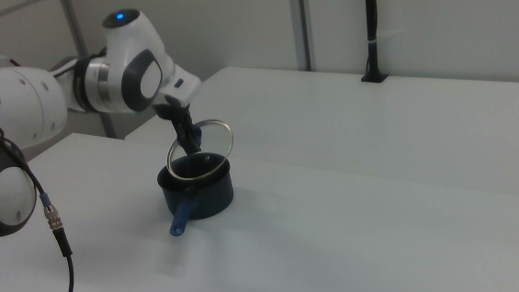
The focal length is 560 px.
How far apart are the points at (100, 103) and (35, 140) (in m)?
0.23
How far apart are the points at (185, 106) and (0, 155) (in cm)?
53.2
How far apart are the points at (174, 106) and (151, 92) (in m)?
0.13
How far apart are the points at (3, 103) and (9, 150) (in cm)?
7.3
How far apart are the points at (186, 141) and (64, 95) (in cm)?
38.8
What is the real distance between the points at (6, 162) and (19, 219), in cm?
6.7
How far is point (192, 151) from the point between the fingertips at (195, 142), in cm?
4.4
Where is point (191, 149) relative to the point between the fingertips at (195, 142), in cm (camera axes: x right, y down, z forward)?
0.0, 1.8, -4.4
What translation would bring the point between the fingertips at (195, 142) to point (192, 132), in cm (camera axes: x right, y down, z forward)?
0.7, -1.5, -7.1
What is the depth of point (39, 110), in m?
0.75
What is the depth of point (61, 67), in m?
0.98
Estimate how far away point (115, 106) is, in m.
0.98
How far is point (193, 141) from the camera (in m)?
1.18
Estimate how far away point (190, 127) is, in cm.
119.1
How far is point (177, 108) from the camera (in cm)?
113.2
